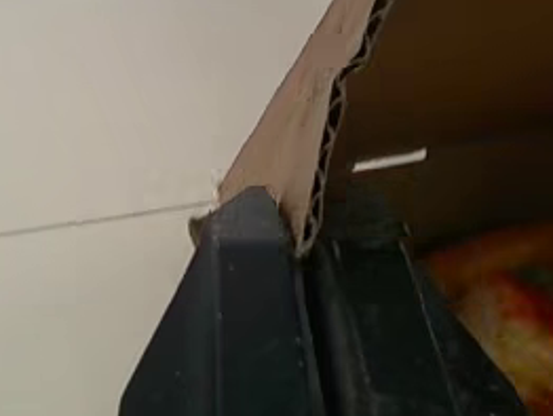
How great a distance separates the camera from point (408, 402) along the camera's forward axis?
0.210 feet

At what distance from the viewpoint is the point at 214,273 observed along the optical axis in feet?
0.239

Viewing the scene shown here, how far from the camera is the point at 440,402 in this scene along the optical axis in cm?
6.5

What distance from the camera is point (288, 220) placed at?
0.082 m

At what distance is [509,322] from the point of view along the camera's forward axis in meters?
0.229

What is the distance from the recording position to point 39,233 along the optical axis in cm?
28.1

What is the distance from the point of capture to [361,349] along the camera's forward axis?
6.7cm

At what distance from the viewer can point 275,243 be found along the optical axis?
0.250 ft

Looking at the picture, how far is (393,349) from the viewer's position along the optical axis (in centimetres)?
6.7
